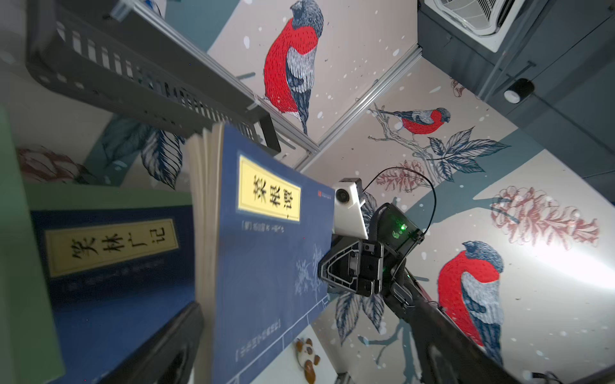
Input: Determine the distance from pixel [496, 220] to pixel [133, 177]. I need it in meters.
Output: 1.039 m
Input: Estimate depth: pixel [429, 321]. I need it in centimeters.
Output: 8.1 cm
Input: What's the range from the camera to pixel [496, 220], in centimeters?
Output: 66.4 cm
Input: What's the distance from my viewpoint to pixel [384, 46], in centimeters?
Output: 73.2 cm
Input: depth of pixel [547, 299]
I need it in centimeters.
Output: 60.9 cm
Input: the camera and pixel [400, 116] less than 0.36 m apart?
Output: nope
